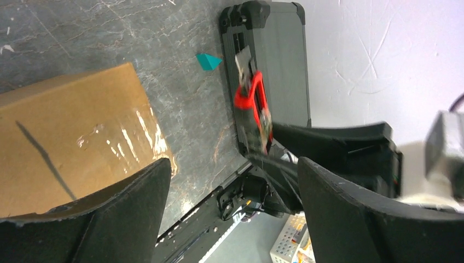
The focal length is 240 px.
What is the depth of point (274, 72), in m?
0.485
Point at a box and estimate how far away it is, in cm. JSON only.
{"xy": [81, 135], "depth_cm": 16.4}
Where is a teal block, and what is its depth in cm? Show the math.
Position in the image: (210, 61)
Edges: (197, 58), (217, 66)
Size in the image = sqrt((217 - 197)^2 + (66 - 58)^2) = 22 px
True size ≈ 4.1 cm
Distance = focal length * true size / size in the image = 240 * 4.1 / 22 = 44.7 cm
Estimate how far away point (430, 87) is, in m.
0.548
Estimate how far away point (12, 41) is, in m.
0.248
